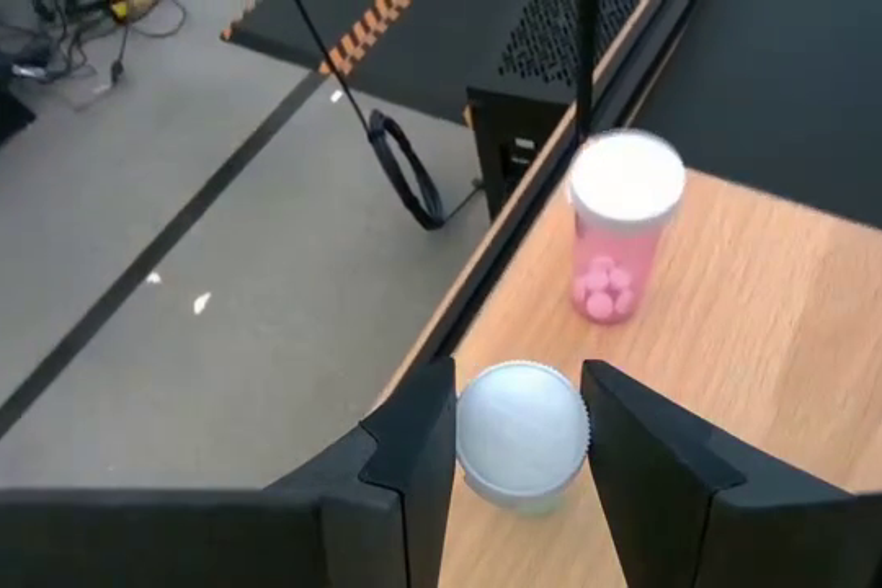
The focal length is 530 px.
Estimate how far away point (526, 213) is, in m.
0.215
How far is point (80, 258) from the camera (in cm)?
139.4
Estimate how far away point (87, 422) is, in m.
1.177
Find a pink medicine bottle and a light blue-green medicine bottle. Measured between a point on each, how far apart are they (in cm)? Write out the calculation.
Pink medicine bottle: at (621, 221), depth ≈ 11.7 cm
Light blue-green medicine bottle: at (518, 432), depth ≈ 9.7 cm
Gap in the image plane ≈ 4.8 cm
Depth gap = 11.7 - 9.7 = 2.0 cm
Straight-line distance = √(gap in the image plane² + depth gap²) = √(4.8² + 2.0²) = 5.2 cm
